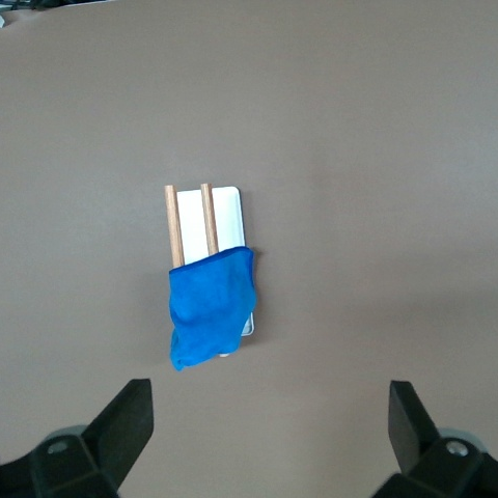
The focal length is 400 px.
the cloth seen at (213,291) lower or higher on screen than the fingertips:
Higher
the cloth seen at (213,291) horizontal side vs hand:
Left
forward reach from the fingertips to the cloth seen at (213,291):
39.1 cm
